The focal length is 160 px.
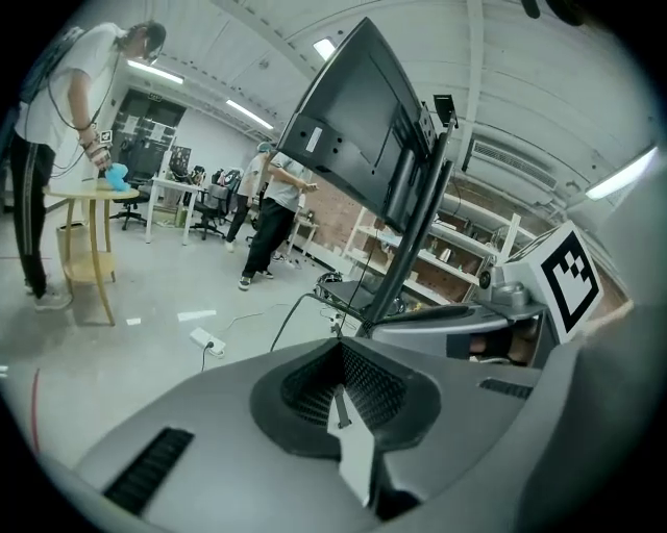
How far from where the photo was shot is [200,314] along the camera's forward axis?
0.895 m

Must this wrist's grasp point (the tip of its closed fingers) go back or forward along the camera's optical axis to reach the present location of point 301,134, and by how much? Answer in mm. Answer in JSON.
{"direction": "forward", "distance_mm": 178}

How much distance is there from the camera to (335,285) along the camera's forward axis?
31.33 inches

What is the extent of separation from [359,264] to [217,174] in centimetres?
437.0

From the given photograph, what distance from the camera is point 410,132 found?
1.717ft

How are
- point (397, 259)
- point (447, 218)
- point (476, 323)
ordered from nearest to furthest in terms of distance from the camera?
point (476, 323) < point (397, 259) < point (447, 218)

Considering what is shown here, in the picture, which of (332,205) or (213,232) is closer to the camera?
(213,232)

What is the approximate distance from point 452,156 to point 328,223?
2754mm

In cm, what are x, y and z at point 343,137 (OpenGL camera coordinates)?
(2.1, 30.4, -32.3)

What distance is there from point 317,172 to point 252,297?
4.516 ft

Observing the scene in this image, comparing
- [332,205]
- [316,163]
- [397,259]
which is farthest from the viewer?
[332,205]

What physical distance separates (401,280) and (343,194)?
2930 mm

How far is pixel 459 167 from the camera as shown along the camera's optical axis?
2.000 metres

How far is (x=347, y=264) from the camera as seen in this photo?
3182 mm

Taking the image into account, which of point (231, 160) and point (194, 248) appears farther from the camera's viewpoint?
point (231, 160)

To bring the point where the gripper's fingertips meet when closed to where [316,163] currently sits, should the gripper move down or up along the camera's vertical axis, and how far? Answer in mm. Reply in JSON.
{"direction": "up", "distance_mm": 281}

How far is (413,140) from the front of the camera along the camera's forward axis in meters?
0.540

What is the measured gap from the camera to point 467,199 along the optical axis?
207.1cm

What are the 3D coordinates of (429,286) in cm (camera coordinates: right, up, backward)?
(157.3, -39.5, -237.2)

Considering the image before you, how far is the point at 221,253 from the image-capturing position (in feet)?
6.342

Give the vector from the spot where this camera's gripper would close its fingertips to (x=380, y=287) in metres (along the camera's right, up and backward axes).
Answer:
(0.199, -0.058, -0.578)

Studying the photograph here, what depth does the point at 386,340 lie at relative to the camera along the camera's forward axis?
11.0 centimetres

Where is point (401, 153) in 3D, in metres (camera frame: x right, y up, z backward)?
(0.273, 0.450, -0.542)

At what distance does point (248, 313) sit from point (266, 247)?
69.4 cm

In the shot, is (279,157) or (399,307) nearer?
(279,157)

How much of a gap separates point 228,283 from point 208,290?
247mm

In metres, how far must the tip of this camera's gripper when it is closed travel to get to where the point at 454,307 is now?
0.118
